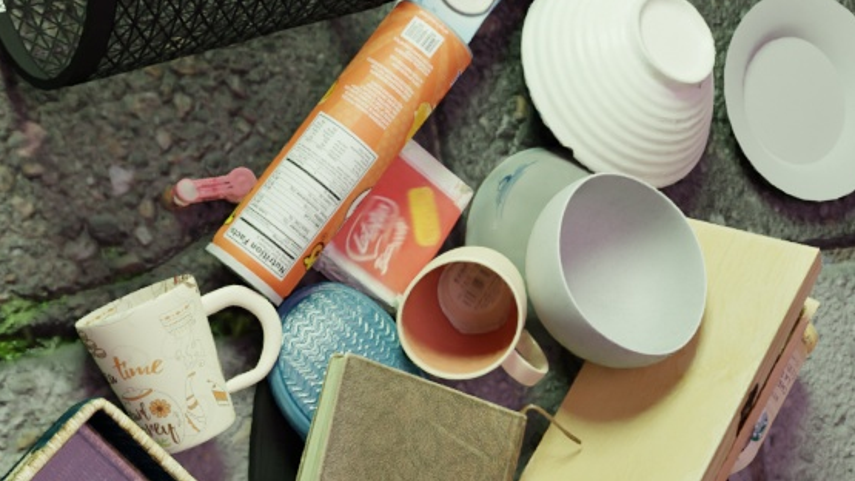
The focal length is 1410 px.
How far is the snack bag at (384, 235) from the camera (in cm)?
99.9
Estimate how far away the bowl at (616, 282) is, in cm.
97.8
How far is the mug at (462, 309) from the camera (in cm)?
97.8
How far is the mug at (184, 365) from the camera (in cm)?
91.6
